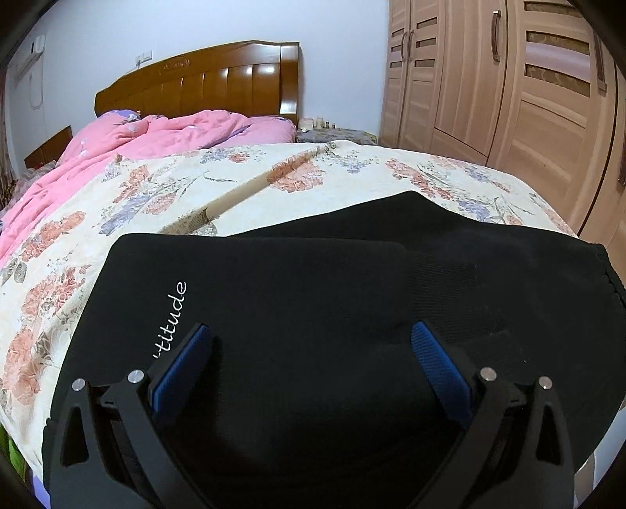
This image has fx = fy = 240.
Which is nearer to us in this shot, pixel <250, 67> or the pink quilt at <129, 137>?
the pink quilt at <129, 137>
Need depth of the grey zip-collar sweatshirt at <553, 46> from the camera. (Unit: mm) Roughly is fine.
grey zip-collar sweatshirt not visible
is there a wooden headboard here
yep
Q: distance between pixel <336, 268> and pixel <171, 96>? (Unit: mm) Roughly is fine.
about 1879 mm
Give a pixel on the floral bedspread, and its distance along the optical axis in mm.
<157, 188>, 317 mm
